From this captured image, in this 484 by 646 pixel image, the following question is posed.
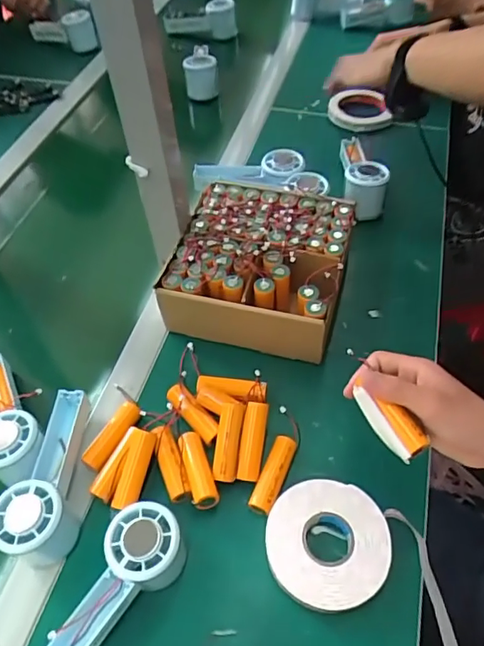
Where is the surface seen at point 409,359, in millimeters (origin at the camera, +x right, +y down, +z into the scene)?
(137, 30, 409)

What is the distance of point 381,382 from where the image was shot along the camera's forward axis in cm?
39.1

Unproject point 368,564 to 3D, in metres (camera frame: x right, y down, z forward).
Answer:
(0.103, 0.197, 0.404)

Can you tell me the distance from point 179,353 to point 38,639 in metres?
0.300

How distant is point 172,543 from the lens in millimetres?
385

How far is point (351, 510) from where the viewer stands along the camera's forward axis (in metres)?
0.432

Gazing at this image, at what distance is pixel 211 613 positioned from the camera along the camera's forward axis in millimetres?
404

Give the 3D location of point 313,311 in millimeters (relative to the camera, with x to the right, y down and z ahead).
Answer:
(72, -12, 504)

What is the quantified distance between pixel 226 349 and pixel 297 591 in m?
0.255

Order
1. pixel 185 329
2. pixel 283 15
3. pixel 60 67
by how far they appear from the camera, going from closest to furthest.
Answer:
pixel 185 329 < pixel 60 67 < pixel 283 15

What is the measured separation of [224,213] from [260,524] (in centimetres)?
34.2

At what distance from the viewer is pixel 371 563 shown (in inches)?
15.93

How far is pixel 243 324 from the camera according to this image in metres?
0.520

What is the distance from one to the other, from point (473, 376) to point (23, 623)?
137.4 centimetres

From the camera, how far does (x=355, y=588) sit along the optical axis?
39.4cm

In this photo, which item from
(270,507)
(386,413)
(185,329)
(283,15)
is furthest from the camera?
(283,15)

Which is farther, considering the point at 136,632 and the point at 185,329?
the point at 185,329

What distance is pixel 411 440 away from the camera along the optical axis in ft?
1.225

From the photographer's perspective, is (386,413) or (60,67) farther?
(60,67)

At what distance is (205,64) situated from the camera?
34.76 inches

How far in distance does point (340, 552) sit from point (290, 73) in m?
1.130

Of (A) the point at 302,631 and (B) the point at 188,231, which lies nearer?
(A) the point at 302,631

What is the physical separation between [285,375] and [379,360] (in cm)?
13.7
